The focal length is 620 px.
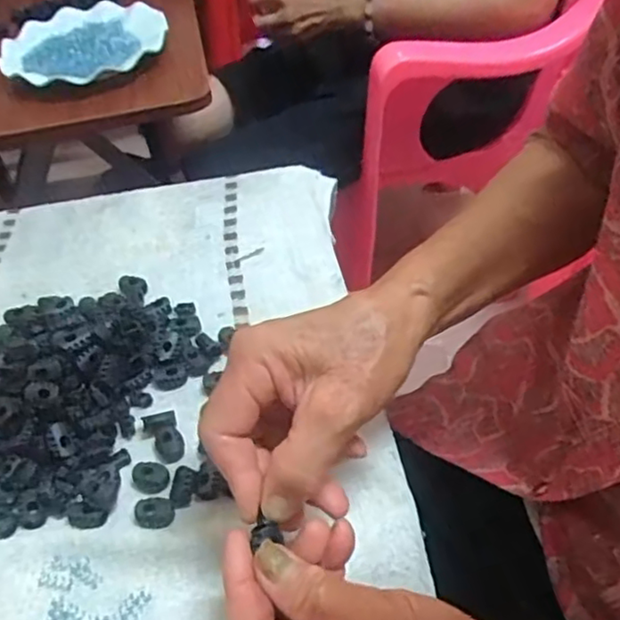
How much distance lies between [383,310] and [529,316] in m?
0.208

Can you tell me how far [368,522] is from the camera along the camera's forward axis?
1.140 feet

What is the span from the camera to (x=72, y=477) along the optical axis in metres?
0.363

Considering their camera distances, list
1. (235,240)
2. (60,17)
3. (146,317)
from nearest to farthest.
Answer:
(146,317) → (235,240) → (60,17)

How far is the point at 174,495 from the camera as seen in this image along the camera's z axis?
36.1 centimetres

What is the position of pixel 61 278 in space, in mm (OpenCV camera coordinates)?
(-202, -26, 501)

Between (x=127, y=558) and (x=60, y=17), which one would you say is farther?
(x=60, y=17)

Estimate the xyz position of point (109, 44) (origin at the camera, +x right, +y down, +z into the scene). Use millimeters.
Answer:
(-218, -286, 677)

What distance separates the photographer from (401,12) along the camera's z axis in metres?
0.801

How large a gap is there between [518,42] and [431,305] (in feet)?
1.844

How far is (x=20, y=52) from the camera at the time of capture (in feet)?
2.261

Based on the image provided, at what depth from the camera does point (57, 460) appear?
0.366 meters

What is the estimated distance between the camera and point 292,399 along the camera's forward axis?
0.281 metres

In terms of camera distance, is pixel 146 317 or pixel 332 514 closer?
pixel 332 514

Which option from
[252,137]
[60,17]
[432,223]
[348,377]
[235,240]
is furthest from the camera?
[432,223]

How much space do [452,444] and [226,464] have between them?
208 millimetres

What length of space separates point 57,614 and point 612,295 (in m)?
0.318

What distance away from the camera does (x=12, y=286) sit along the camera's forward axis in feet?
1.636

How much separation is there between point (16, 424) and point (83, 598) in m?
0.114

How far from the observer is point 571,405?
1.078 ft

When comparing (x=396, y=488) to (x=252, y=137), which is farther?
(x=252, y=137)

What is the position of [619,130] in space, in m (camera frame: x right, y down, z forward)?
(0.163, -0.094, 0.340)

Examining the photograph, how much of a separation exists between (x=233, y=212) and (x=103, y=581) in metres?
0.320
